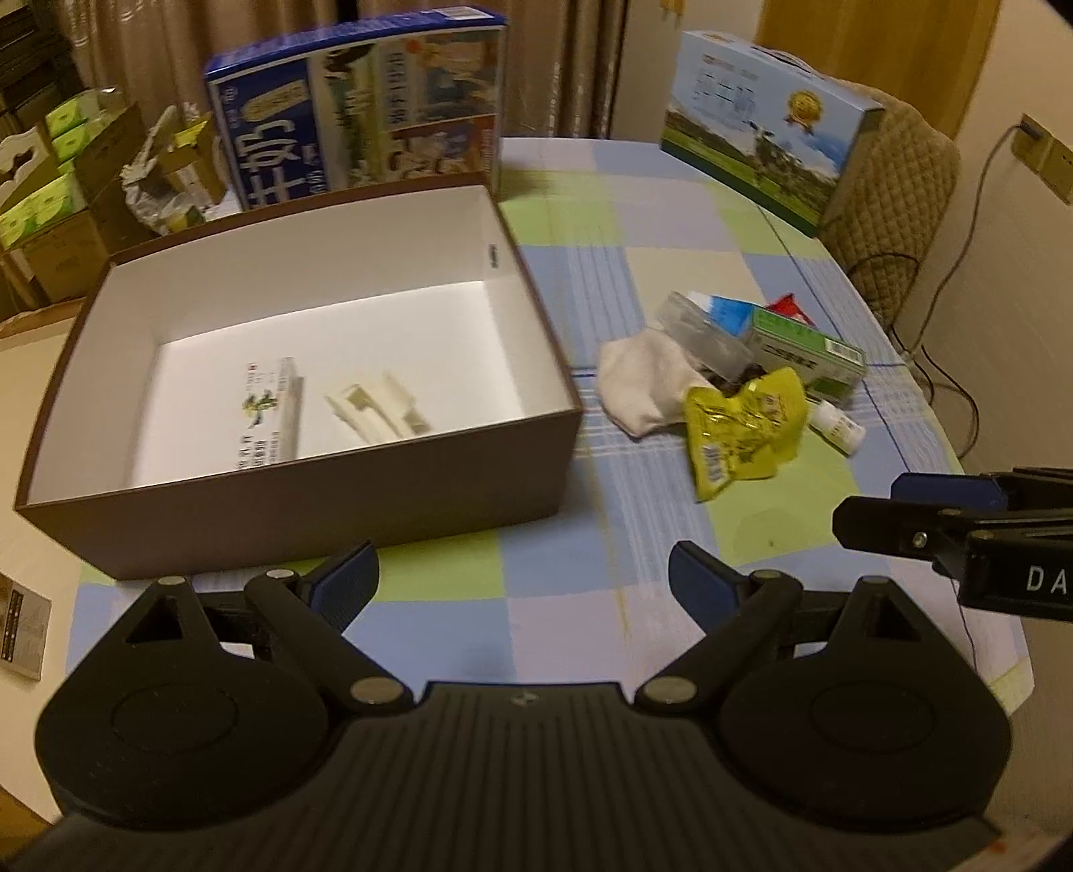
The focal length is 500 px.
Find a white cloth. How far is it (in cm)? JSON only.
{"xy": [638, 383], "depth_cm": 36.8}
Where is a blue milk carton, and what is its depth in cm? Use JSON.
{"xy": [363, 101], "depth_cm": 37.6}
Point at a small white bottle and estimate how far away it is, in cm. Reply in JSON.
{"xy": [835, 426], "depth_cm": 36.1}
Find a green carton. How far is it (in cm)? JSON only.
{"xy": [805, 349], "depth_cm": 36.6}
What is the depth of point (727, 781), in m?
0.042
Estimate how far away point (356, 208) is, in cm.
36.2
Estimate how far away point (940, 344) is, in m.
0.760
